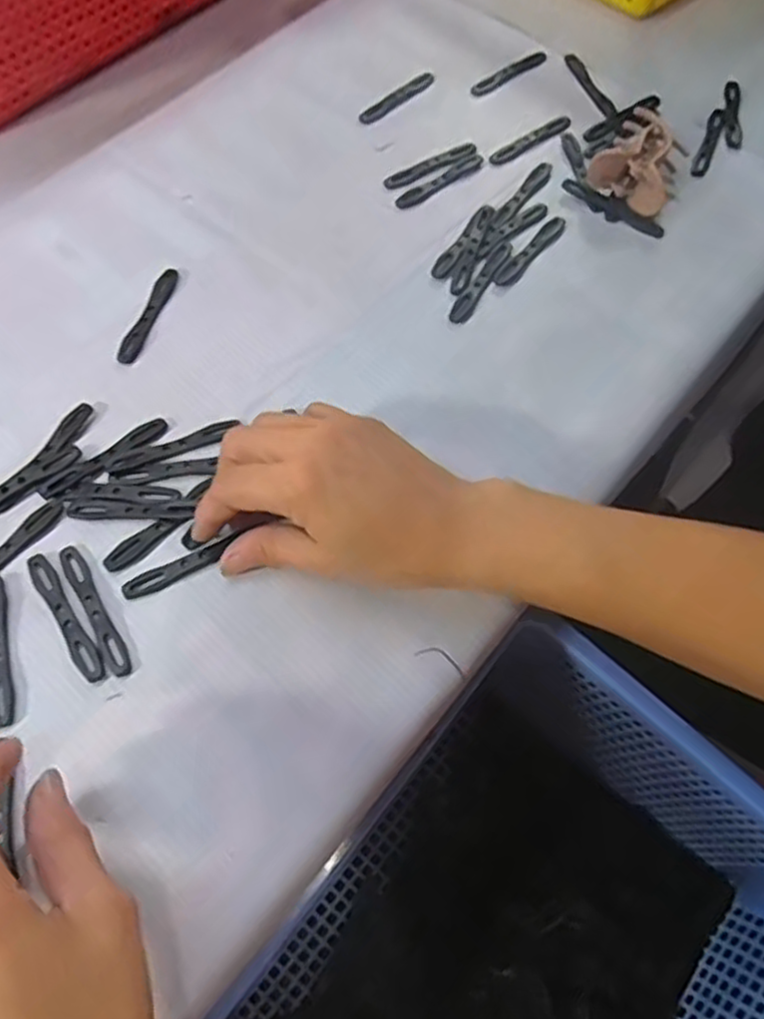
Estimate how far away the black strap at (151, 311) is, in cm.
40.7
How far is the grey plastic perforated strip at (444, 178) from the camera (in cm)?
46.3
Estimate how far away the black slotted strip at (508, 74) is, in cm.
51.2
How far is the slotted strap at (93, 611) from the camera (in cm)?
32.8
